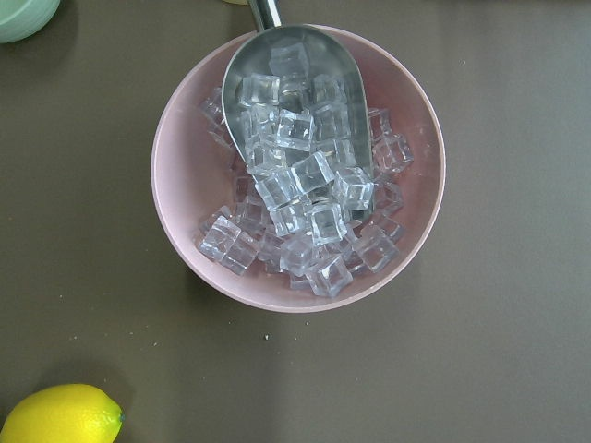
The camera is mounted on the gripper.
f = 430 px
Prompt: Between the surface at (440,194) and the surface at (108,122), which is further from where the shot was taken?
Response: The surface at (108,122)

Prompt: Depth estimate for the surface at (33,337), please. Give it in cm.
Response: 38.3 cm

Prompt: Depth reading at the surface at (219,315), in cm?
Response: 37.8 cm

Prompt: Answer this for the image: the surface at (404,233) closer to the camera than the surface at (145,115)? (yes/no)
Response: Yes

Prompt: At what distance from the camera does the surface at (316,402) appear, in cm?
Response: 36.5 cm

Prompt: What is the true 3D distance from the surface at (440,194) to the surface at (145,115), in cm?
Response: 27.9 cm

